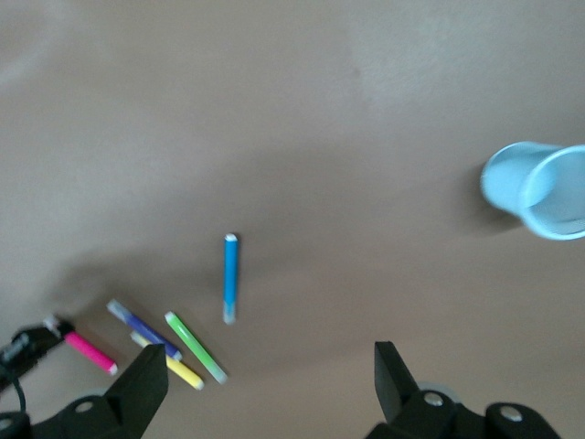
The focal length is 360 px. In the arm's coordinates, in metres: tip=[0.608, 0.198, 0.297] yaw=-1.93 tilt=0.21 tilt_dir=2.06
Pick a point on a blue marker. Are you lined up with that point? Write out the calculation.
Blue marker: pixel (230, 274)
Spot straight below the gripper: (316, 203)
Error right in the image ≈ -0.117 m
Error up in the image ≈ -0.099 m
Image right, in the arm's axes = (cos(yaw), sin(yaw)) = (cos(-1.93), sin(-1.93)) = (-0.352, -0.936)
Image up, in the arm's axes = (-sin(yaw), cos(yaw)) = (0.936, -0.352)
Move = error right × image right + error up × image up = -0.117 × (-0.352, -0.936) + (-0.099) × (0.936, -0.352) = (-0.051, 0.144) m
Goal = tip + move = (0.608, 0.198) + (-0.051, 0.144) = (0.557, 0.342) m
Distance to move = √((-0.051)² + 0.144²) = 0.153 m
Lined up (within 0.02 m)? 0.153 ≥ 0.02, so no
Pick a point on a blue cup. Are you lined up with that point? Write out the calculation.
Blue cup: pixel (545, 205)
Spot straight below the gripper: (316, 203)
Error right in the image ≈ 0.266 m
Error up in the image ≈ 0.007 m
Image right, in the arm's axes = (cos(yaw), sin(yaw)) = (cos(-1.93), sin(-1.93)) = (-0.352, -0.936)
Image up, in the arm's axes = (-sin(yaw), cos(yaw)) = (0.936, -0.352)
Move = error right × image right + error up × image up = 0.266 × (-0.352, -0.936) + 0.007 × (0.936, -0.352) = (-0.087, -0.251) m
Goal = tip + move = (0.608, 0.198) + (-0.087, -0.251) = (0.521, -0.053) m
Distance to move = √((-0.087)² + (-0.251)²) = 0.266 m
Lined up (within 0.02 m)? 0.266 ≥ 0.02, so no
